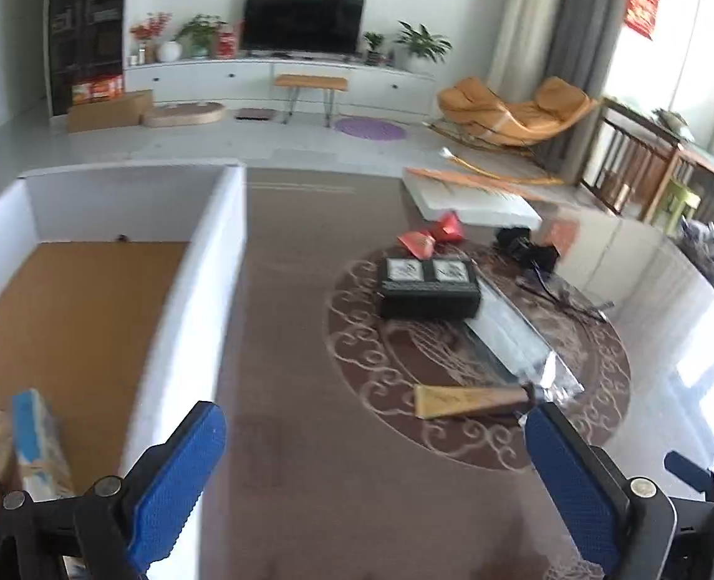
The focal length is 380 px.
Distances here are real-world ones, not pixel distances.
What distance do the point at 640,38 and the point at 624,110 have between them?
67.4 centimetres

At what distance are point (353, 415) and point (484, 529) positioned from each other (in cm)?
13.3

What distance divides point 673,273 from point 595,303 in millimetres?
344

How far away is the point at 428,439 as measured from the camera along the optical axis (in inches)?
10.83

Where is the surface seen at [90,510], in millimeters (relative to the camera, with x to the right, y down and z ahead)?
(-57, 46, 56)

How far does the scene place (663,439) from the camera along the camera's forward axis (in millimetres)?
284

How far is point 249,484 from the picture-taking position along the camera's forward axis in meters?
0.229

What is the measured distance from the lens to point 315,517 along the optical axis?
0.218 meters

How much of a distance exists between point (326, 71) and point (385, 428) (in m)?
2.794

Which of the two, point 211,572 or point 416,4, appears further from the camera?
point 416,4

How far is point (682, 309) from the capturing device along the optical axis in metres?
0.483

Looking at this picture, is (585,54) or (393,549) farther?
(585,54)

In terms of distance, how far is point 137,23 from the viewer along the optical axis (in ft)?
6.886

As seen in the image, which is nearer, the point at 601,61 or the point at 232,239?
the point at 232,239

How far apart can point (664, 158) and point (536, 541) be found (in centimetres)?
232.6

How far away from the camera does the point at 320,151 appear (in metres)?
2.119

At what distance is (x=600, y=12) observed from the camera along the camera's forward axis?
5.582ft

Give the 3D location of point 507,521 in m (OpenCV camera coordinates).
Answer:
(0.107, 0.167, 0.225)

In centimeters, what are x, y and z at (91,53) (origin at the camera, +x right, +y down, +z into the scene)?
(-214.1, -189.7, 208.8)

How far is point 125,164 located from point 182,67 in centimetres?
271.5

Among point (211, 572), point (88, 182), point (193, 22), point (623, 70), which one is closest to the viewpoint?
point (211, 572)

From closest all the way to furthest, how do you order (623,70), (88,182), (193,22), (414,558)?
(414,558) < (88,182) < (623,70) < (193,22)

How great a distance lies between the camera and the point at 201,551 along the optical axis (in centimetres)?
18.6
